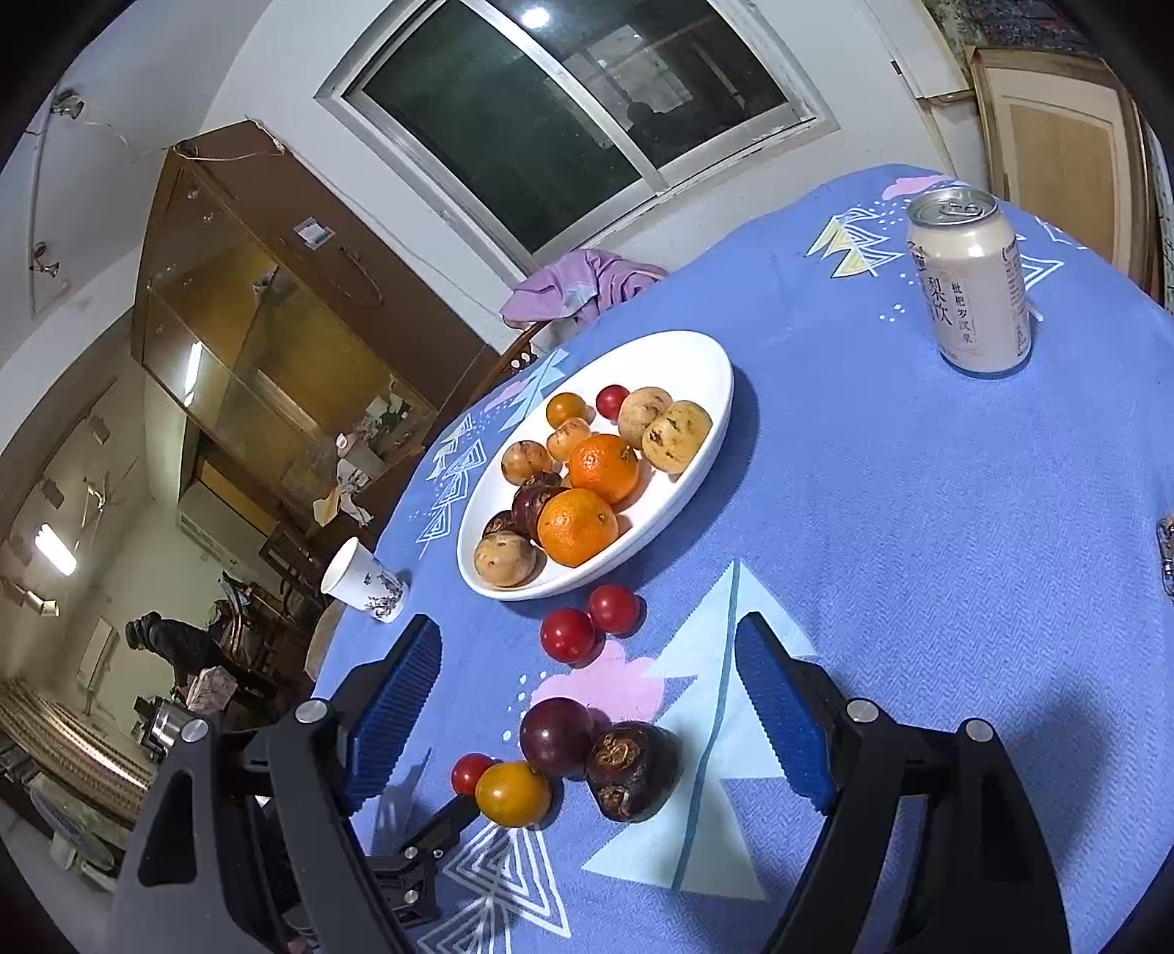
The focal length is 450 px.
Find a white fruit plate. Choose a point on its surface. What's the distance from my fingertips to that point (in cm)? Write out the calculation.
Where the fingertips would meet: pixel (594, 625), depth ≈ 12.9 cm
White fruit plate: pixel (682, 362), depth ≈ 34.2 cm
Ahead = object depth - fingertip depth = 34.2 - 12.9 = 21.3 cm
Right of the fingertips ≈ 7.2 cm
Down from the fingertips ≈ -14.6 cm
Distance = √(ahead² + right² + down²) = √(21.3² + 7.2² + (-14.6)²) = 26.8 cm
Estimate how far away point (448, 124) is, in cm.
106.8
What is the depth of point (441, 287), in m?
1.401
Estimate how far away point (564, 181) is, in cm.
121.4
